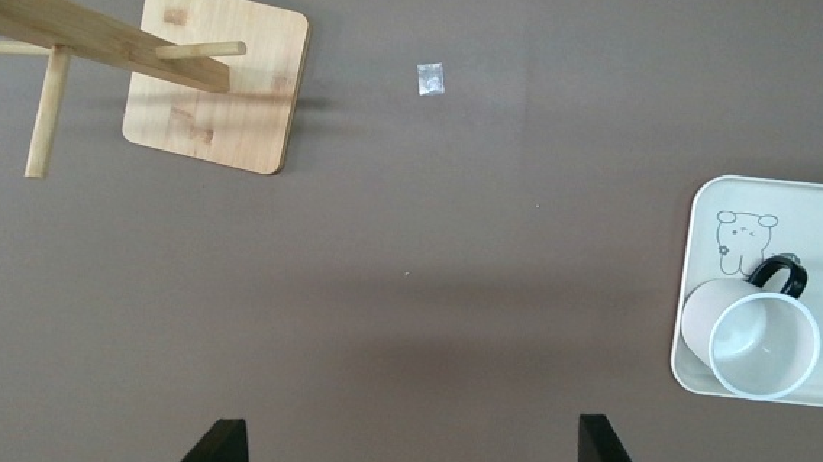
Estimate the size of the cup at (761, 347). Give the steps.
Physical size ≈ 11.0 cm
Opposite edges: (734, 278), (780, 396)
Apparent size = √((780 - 734)² + (396 - 278)²) = 127 px
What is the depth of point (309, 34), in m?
0.542
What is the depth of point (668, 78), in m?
0.538
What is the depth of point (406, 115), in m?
0.549
